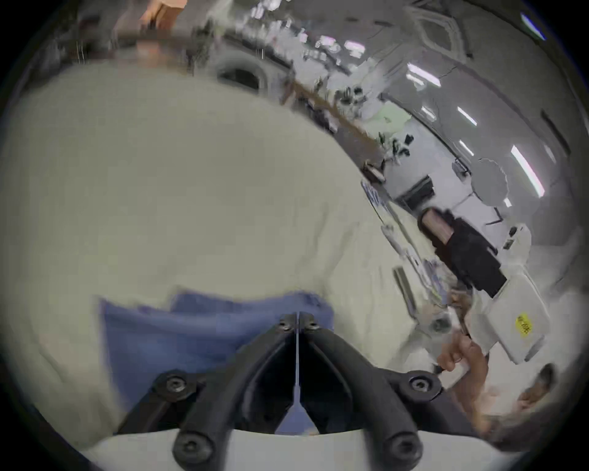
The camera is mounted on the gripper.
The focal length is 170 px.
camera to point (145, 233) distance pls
5.7 inches
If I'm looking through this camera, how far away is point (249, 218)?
9.8 inches
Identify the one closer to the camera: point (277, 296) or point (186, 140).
Point (277, 296)
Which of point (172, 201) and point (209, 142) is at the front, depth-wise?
Point (172, 201)
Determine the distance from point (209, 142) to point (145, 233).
9.1 inches
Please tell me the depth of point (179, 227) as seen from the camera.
6.9 inches
